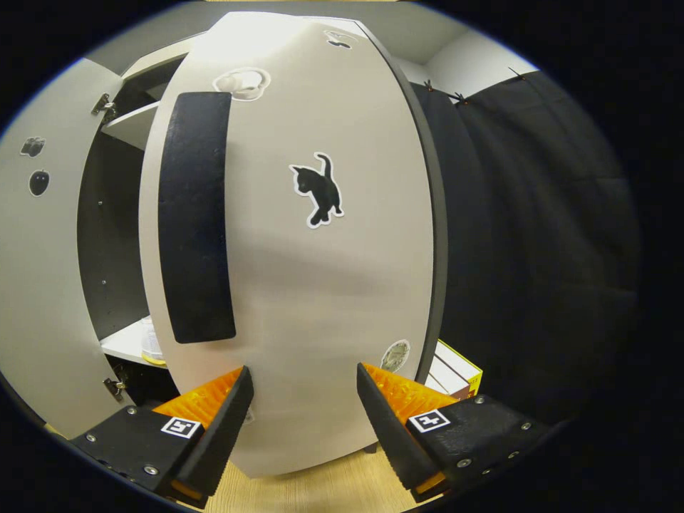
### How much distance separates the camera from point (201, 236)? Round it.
~10 cm

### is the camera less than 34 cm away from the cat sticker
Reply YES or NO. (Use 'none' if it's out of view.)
YES

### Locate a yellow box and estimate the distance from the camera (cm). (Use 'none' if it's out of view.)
(459, 368), 32 cm

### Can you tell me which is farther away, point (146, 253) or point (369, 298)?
point (369, 298)

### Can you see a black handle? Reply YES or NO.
YES

